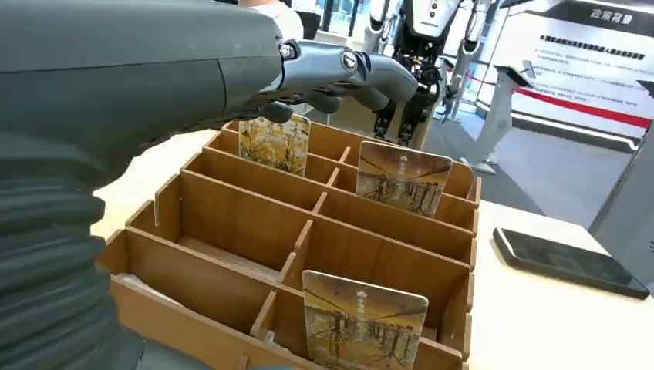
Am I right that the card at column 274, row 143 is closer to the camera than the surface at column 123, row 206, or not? yep
